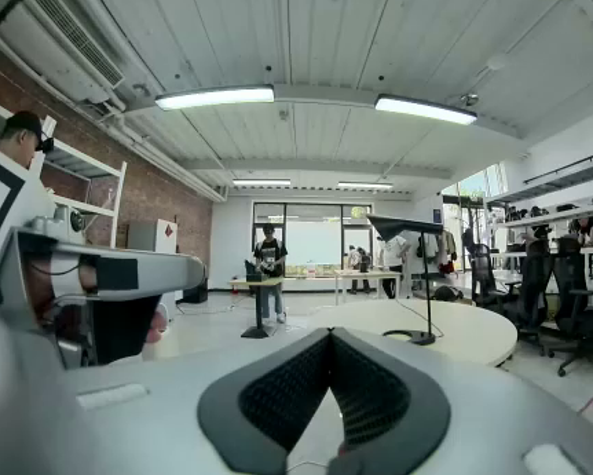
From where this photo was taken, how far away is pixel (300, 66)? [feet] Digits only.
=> 4.8
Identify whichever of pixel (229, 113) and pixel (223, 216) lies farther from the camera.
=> pixel (223, 216)
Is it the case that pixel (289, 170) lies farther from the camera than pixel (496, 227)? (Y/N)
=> Y.
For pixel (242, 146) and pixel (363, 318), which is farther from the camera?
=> pixel (242, 146)
